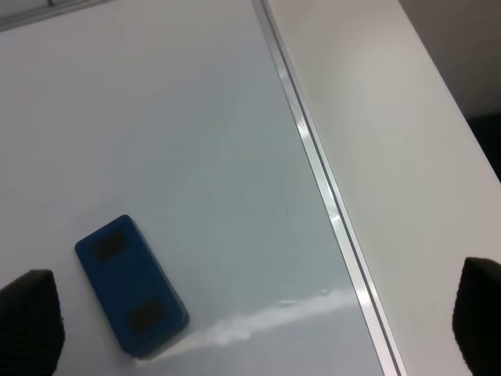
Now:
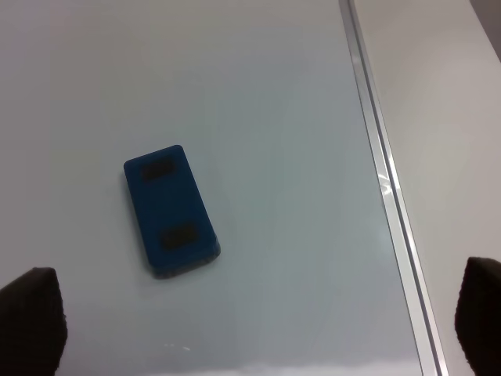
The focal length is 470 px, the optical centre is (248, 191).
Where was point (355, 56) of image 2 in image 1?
[281, 70]
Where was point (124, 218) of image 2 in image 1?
[89, 299]
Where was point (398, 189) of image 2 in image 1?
[345, 214]
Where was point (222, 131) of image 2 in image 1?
[166, 182]
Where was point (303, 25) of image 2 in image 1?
[223, 40]
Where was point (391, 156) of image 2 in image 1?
[333, 178]
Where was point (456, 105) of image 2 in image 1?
[387, 108]
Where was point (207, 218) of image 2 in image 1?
[170, 291]
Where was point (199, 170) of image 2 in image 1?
[151, 230]
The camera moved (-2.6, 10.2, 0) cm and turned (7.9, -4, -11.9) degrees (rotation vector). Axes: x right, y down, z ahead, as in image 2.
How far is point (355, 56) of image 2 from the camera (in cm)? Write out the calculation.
Same point in image 1: (281, 70)
Lens distortion: small
Without the rotation = (281, 70) rotated by (-7.9, 4, 11.9) degrees = (330, 148)
Disparity in y = 148 - 56 = 92 px
Pixels from centre = 148 - 191 = -43 px
Depth = (focal length * move down - pixels from centre * move ahead) / disparity = (470 * 10.2 - (-43) * 0) / 92 = (4794 - 0) / 92 = 4794 / 92 = 52.1 cm
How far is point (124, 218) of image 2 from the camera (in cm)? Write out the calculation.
Same point in image 1: (89, 299)
Lens distortion: small
Without the rotation = (89, 299) rotated by (-7.9, 4, 11.9) degrees = (94, 333)
Disparity in y = 333 - 218 = 115 px
Pixels from centre = 333 - 191 = 142 px
Depth = (focal length * move down - pixels from centre * move ahead) / disparity = (470 * 10.2 - 142 * 0) / 115 = (4794 - 0) / 115 = 4794 / 115 = 41.7 cm
